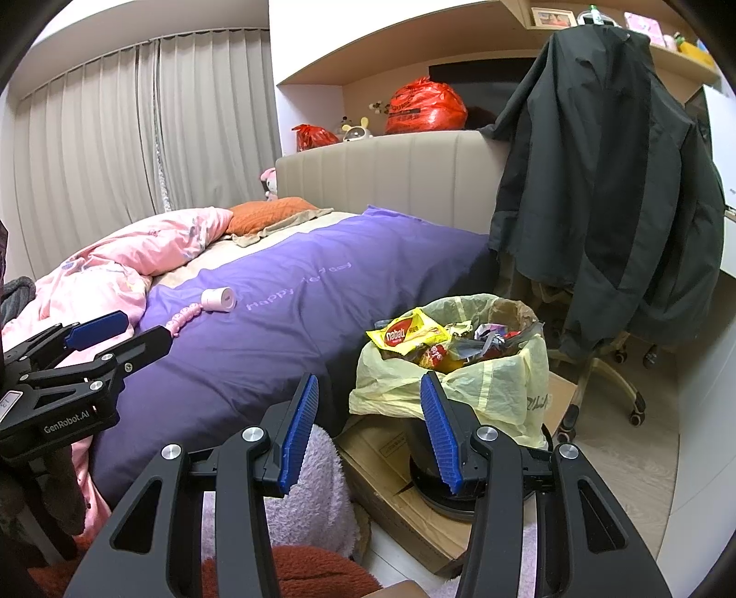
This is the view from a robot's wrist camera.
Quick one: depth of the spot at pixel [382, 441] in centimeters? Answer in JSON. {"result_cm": 49.6}
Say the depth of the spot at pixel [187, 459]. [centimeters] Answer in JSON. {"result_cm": 6.4}
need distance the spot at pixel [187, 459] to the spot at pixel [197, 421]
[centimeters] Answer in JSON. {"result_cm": 31.1}
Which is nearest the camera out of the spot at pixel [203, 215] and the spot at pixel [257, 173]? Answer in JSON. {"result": "spot at pixel [203, 215]"}
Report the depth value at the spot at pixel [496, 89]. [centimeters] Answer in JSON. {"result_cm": 95.4}
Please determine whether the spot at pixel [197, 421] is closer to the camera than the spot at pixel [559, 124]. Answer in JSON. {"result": true}
